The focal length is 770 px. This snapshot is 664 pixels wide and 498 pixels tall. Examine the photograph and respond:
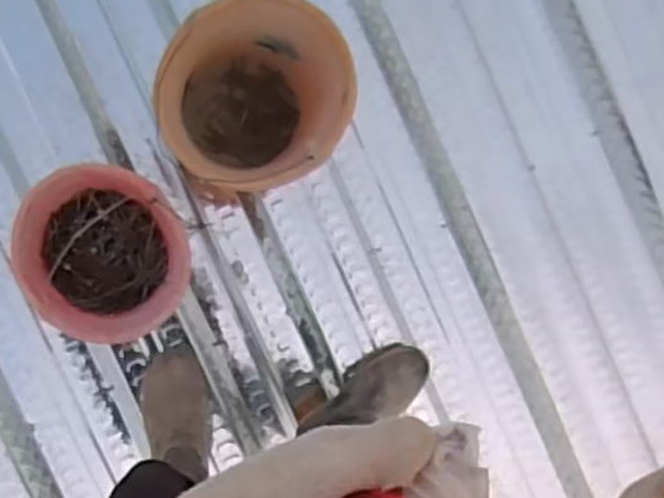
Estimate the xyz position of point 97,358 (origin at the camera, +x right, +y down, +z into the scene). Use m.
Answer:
(-0.384, 0.179, 1.229)

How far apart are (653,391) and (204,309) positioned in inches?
33.70

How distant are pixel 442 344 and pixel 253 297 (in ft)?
1.143

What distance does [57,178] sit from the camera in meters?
1.024

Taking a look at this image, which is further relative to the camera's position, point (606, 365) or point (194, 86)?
point (606, 365)

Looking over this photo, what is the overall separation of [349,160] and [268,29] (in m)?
0.334

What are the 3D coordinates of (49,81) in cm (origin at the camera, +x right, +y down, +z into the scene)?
(-45.1, -26.8, 119.5)

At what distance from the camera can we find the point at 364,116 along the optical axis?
1353mm

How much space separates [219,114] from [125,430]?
1.774ft

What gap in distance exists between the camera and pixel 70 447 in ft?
4.037

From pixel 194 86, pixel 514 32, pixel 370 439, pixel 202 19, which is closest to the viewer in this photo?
pixel 370 439

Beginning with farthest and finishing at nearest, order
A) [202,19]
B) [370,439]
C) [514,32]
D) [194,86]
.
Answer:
[514,32]
[194,86]
[202,19]
[370,439]

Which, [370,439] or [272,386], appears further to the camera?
[272,386]

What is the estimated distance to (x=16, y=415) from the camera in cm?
121.9

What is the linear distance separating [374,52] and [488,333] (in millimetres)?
538

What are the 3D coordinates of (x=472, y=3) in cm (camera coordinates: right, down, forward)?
(24.8, -43.7, 138.6)

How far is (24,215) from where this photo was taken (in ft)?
3.369

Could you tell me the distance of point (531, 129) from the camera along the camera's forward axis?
142.0 centimetres

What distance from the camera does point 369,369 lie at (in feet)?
4.136

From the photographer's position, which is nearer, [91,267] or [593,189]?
[91,267]

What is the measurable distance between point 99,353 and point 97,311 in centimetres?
12.9

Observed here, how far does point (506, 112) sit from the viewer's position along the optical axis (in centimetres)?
140.2

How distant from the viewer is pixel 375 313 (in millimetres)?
1318
